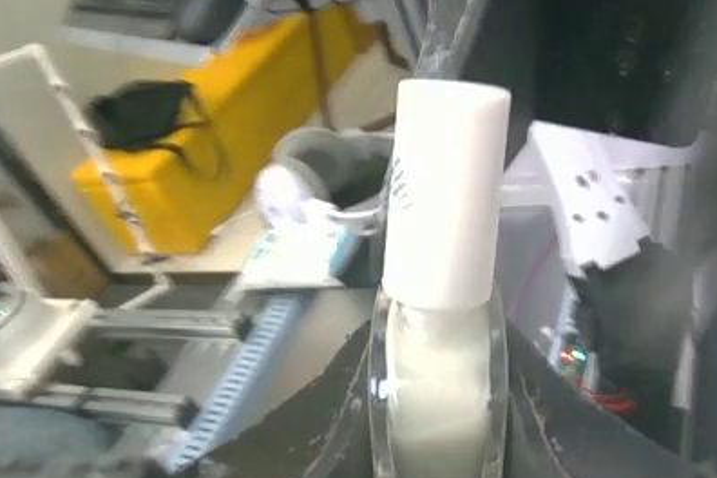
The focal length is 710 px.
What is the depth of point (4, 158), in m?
2.36
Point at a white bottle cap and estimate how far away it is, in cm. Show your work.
Position in the image: (451, 124)
Edge pixels: (434, 307), (455, 82)
Span in pixels = √((455 - 434)² + (307 - 82)²) = 226 px
True span ≈ 3.5 cm
Depth = focal length × true span / span in pixels = 710 × 3.5 / 226 = 11.0 cm
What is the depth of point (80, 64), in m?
2.50
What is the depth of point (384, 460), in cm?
11.5
